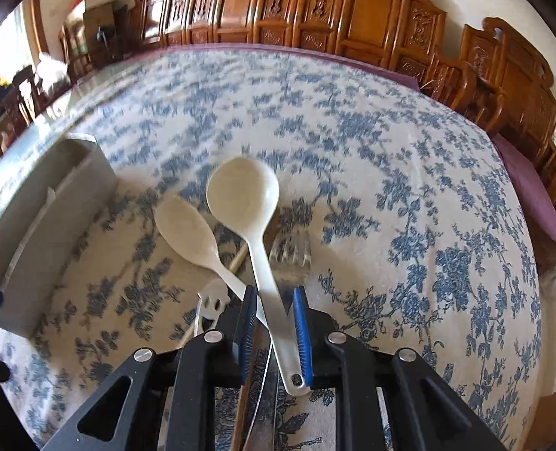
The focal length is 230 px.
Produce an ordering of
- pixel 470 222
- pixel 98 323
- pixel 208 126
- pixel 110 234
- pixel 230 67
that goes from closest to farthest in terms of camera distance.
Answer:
pixel 98 323 → pixel 110 234 → pixel 470 222 → pixel 208 126 → pixel 230 67

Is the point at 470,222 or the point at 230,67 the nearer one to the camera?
the point at 470,222

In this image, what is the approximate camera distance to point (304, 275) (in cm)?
15.4

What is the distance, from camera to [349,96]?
32.2cm

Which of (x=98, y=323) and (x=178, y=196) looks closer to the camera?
(x=98, y=323)

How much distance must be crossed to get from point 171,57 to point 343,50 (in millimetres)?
796

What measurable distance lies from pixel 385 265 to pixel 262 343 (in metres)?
0.11

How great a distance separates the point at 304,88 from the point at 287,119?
0.372 ft

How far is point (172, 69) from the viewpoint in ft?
1.34

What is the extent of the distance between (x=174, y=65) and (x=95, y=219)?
18.98 inches

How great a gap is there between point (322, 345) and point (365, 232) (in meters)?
0.12

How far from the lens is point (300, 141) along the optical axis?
23.8cm

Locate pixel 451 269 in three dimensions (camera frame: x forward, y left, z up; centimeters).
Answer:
(15.8, -15.4, -3.7)

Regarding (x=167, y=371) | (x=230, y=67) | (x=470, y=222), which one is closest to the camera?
(x=167, y=371)

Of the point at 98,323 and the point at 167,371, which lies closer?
the point at 167,371

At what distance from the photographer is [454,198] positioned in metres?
0.21

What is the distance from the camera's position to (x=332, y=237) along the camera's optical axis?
172 millimetres

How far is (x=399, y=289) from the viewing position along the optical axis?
0.15m

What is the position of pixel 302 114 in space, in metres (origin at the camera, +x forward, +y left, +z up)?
(0.272, -0.031, 0.144)

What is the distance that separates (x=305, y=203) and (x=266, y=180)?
3.8 centimetres

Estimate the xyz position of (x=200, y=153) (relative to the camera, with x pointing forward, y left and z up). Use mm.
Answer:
(223, 80, 76)

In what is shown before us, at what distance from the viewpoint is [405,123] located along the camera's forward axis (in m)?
0.29

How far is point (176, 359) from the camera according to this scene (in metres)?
0.07
